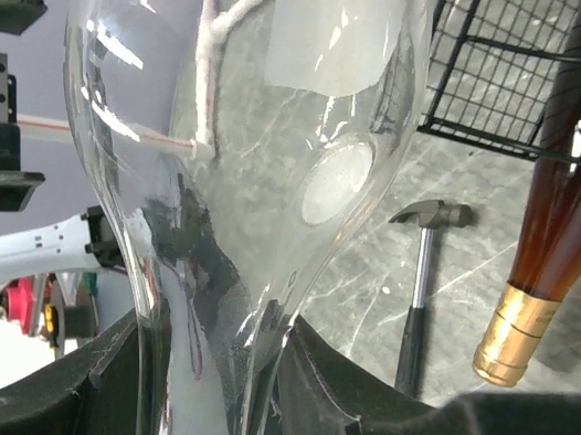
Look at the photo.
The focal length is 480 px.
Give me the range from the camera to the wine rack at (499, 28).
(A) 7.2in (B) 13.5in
B
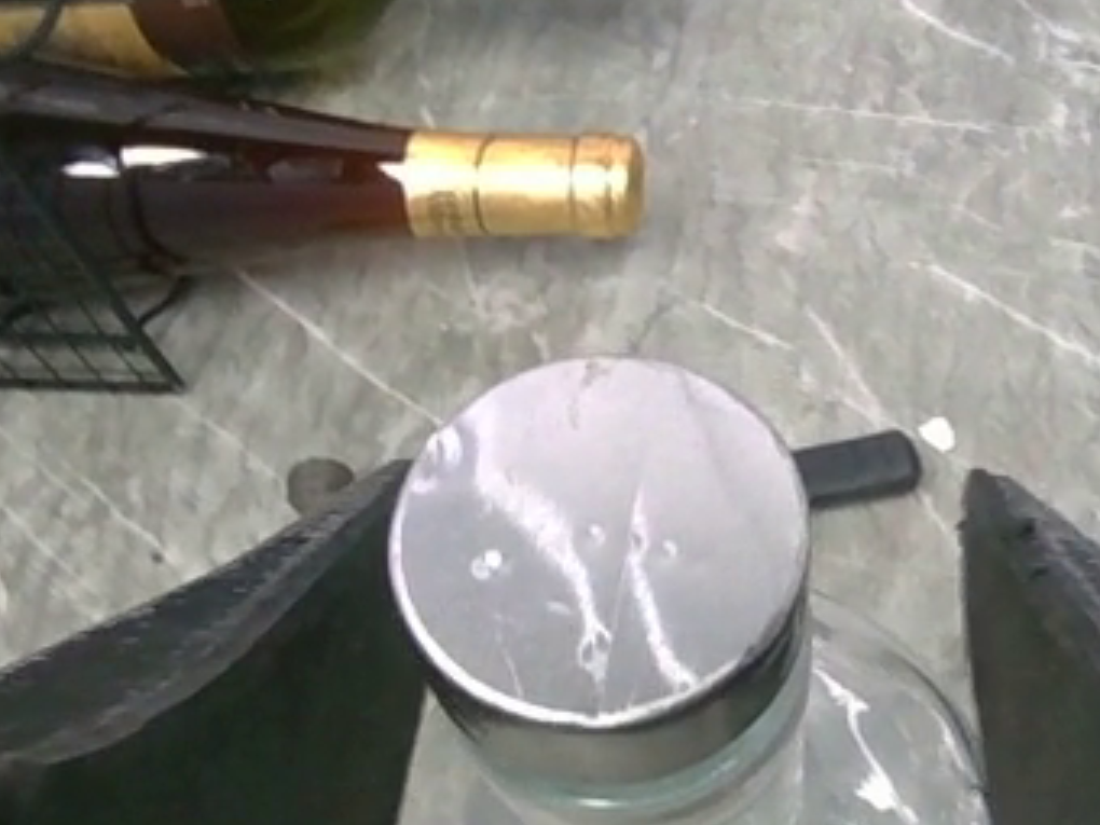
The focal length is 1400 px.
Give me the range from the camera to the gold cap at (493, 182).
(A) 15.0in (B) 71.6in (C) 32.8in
A
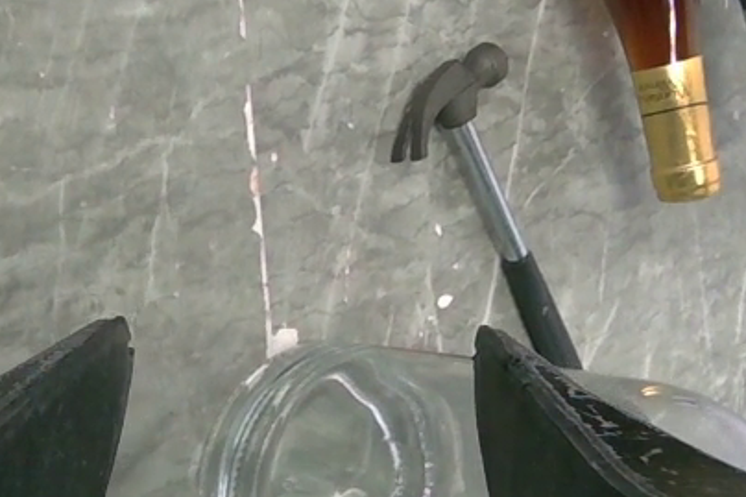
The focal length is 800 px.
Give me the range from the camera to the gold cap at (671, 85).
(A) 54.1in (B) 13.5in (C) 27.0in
B
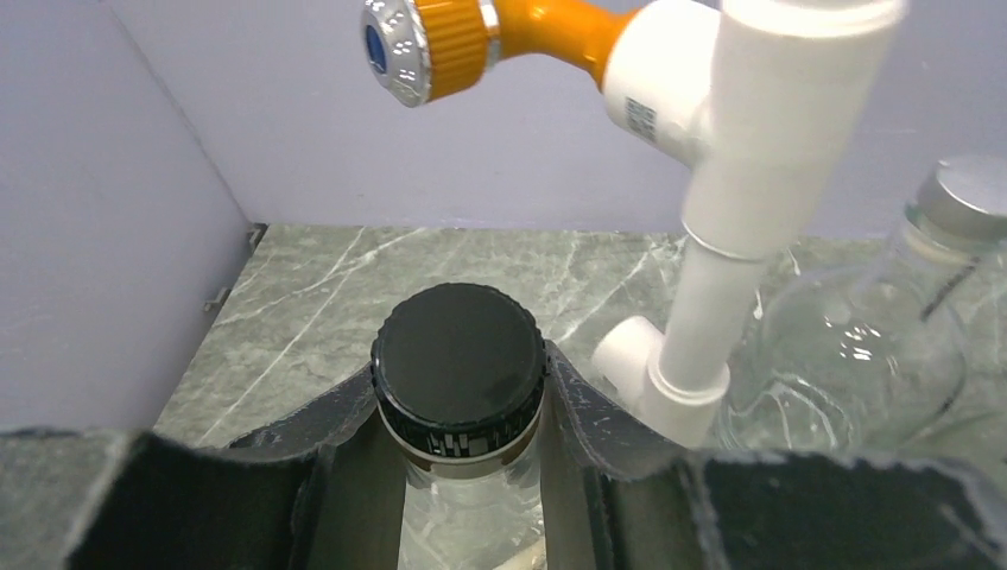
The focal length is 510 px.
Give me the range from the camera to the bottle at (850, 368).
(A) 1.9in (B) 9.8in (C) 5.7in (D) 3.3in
B
